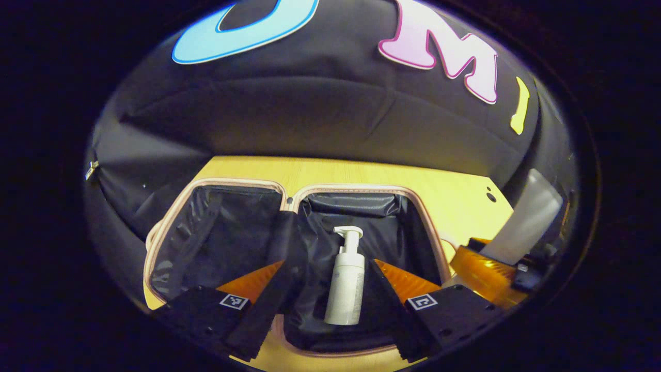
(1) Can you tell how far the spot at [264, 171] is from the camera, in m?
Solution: Looks like 0.419 m.
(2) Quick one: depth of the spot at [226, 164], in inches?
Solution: I'd say 16.4 in.
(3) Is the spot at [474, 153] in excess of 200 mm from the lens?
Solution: yes
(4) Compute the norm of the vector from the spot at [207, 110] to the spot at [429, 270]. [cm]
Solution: Around 53.8 cm, point to point.
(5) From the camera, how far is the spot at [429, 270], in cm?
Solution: It's about 19.5 cm away.
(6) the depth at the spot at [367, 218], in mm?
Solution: Roughly 316 mm from the viewpoint.
